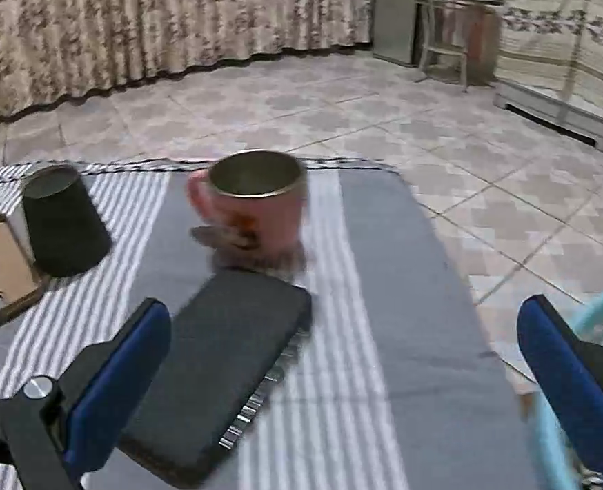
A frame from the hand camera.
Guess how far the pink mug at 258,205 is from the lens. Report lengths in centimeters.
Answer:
I'd say 29.1 cm.
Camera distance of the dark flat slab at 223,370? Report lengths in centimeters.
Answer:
The camera is 24.0 cm from the dark flat slab at 223,370.
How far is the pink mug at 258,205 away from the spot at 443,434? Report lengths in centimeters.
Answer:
About 18.9 cm, straight-line.
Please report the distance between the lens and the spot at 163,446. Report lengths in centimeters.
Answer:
I'd estimate 20.0 cm.
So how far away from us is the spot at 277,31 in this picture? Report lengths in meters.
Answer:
The spot at 277,31 sits about 2.458 m away.
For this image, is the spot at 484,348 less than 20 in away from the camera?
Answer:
yep
